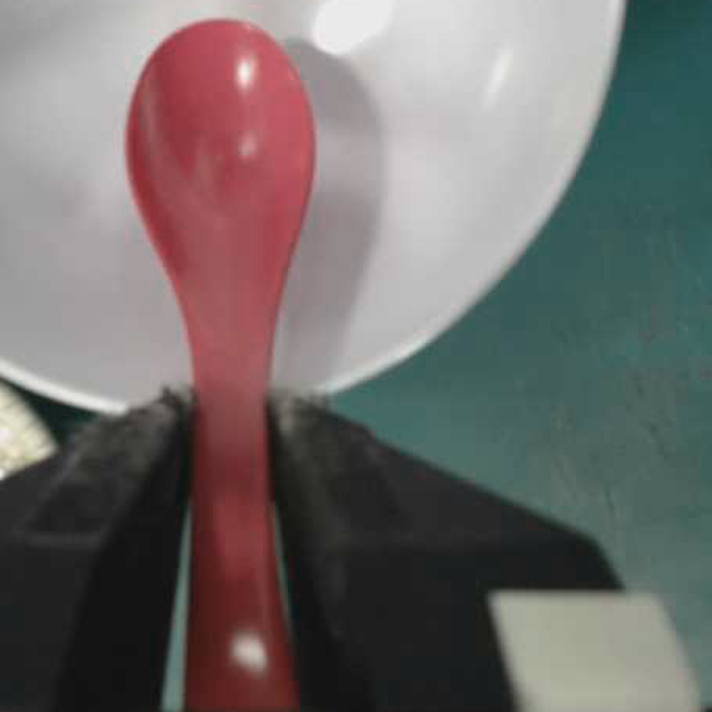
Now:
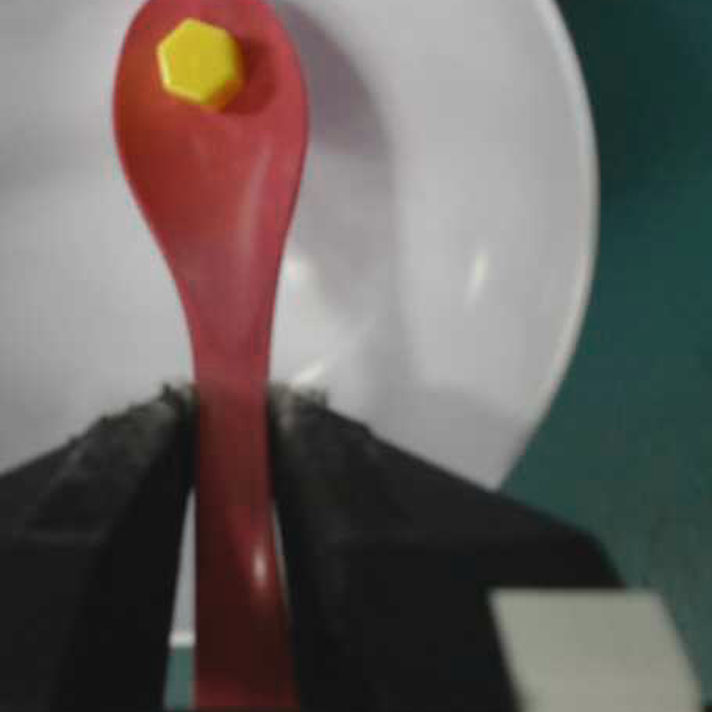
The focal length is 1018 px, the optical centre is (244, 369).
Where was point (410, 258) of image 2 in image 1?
[428, 42]
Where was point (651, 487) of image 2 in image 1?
[639, 281]
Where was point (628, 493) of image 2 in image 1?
[617, 287]
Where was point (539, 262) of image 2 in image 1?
[558, 36]
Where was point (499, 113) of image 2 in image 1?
out of view
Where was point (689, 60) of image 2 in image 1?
out of view
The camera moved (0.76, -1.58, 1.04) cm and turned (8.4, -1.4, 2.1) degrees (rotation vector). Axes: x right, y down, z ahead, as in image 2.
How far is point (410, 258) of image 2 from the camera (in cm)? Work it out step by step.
Same point in image 1: (428, 42)
Lens distortion: small
Corrected for the turn = (428, 42) rotated by (-8.4, 1.4, -2.1) degrees = (438, 193)
Shift in y = 193 - 258 = -65 px
Pixels from centre = 193 - 369 = -176 px
Depth = (focal length * move down - pixels from centre * move ahead) / shift = (1018 * (-1.58) - (-176) * 1.04) / (-65) = (-1608.44 - (-183.04)) / (-65) = -1425.4 / (-65) = 21.9 cm
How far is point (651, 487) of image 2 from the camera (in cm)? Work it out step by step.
Same point in image 1: (639, 281)
Lens distortion: small
Corrected for the turn = (639, 281) rotated by (-8.4, 1.4, -2.1) degrees = (666, 415)
Shift in y = 415 - 487 = -72 px
Pixels from centre = 415 - 369 = 46 px
Depth = (focal length * move down - pixels from centre * move ahead) / shift = (1018 * (-1.58) - 46 * 1.04) / (-72) = (-1608.44 - 47.84) / (-72) = -1656.28 / (-72) = 23.0 cm
